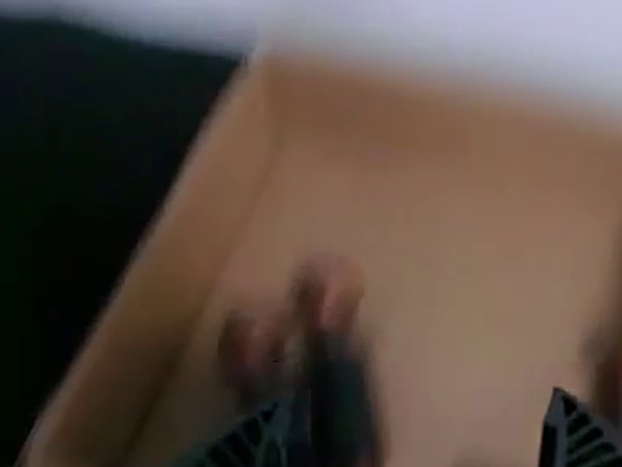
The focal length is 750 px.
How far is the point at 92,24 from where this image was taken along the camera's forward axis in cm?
34.4

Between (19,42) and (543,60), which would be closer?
(543,60)

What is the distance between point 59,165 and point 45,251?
40 millimetres

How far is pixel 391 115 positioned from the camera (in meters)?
0.261

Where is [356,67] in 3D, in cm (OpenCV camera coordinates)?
(1.5, -5.5, 25.1)

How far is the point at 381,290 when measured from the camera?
0.240 m

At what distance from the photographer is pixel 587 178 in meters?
0.241

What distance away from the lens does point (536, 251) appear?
0.241 metres

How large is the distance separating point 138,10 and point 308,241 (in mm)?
153

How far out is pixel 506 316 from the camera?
22.8 centimetres

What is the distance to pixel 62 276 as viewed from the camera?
26.4 centimetres

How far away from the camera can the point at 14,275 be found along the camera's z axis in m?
0.266

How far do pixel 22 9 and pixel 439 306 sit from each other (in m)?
0.241

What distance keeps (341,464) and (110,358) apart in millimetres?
69

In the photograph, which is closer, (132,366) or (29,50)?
(132,366)

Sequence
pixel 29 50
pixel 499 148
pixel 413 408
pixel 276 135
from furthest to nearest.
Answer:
pixel 29 50 > pixel 276 135 > pixel 499 148 > pixel 413 408

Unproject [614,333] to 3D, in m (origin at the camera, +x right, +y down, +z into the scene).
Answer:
(0.092, 0.030, 0.220)

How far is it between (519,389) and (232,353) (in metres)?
0.088

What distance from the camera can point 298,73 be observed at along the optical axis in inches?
10.36

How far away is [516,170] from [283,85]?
0.284ft

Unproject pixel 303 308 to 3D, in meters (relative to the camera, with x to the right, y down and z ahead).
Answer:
(-0.002, 0.024, 0.236)

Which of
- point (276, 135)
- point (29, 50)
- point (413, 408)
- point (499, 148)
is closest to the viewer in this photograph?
point (413, 408)

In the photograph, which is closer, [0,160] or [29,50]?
[0,160]
